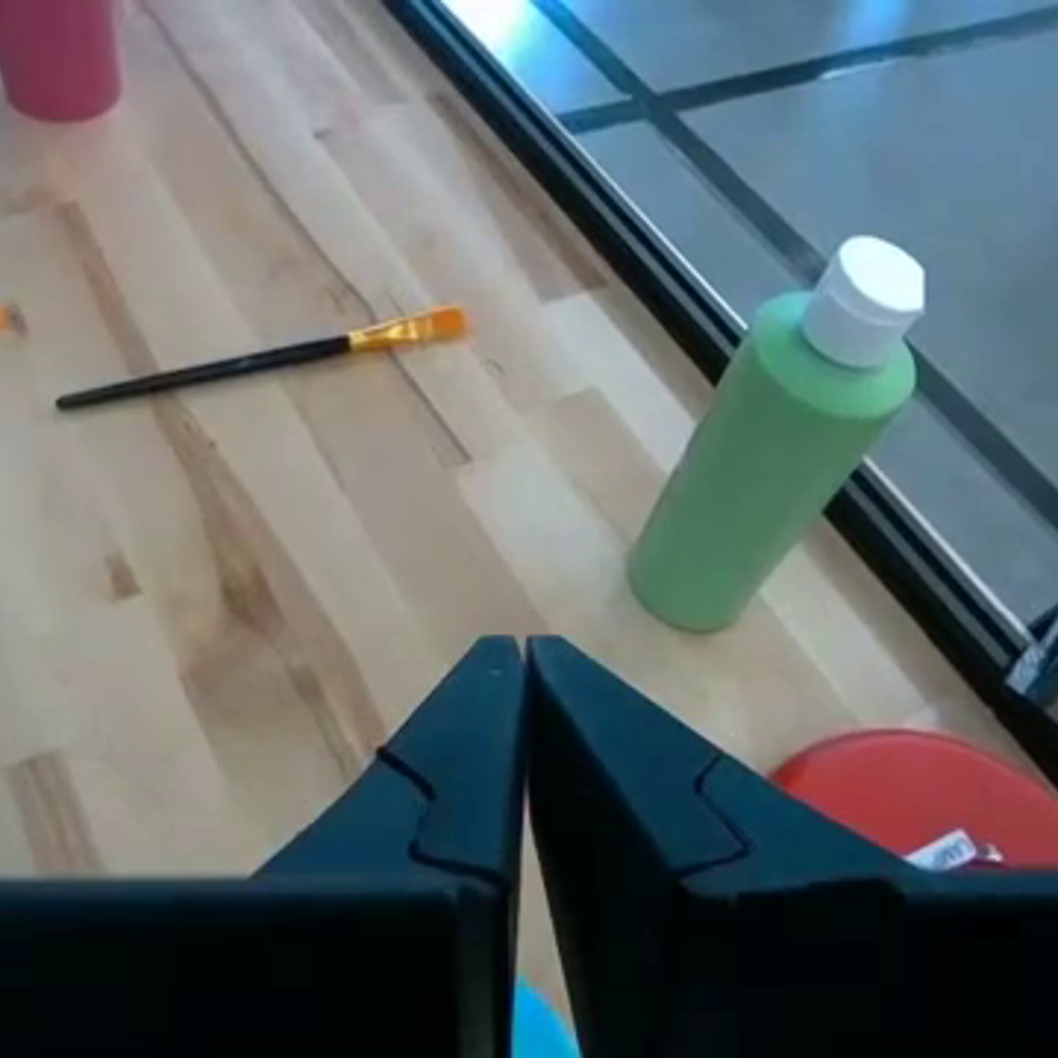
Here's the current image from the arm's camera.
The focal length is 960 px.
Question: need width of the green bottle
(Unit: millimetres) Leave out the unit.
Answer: 48

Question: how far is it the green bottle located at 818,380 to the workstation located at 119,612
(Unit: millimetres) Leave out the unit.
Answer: 250

